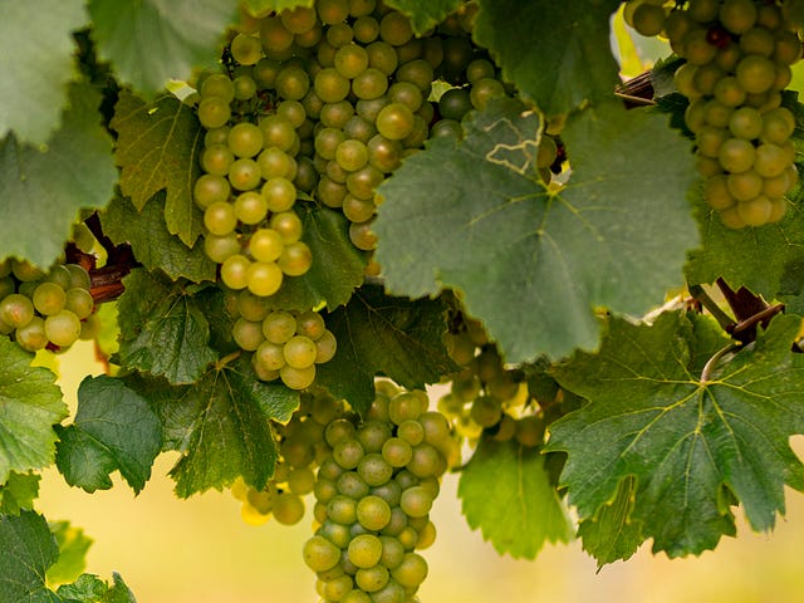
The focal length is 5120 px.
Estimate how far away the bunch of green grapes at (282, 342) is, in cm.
231.9
